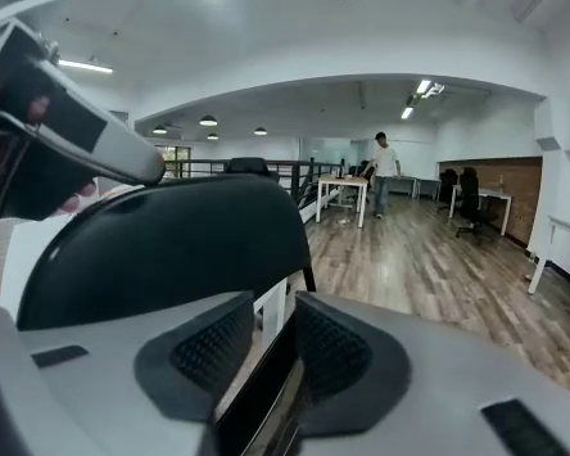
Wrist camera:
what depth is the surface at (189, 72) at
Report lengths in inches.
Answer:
113.2 in
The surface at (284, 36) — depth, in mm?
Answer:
2065 mm
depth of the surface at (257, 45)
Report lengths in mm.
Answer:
2253 mm
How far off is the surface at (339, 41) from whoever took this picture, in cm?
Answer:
185.8 cm
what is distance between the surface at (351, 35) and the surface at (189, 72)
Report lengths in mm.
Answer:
3127 mm
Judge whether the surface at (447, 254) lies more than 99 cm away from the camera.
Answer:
Yes
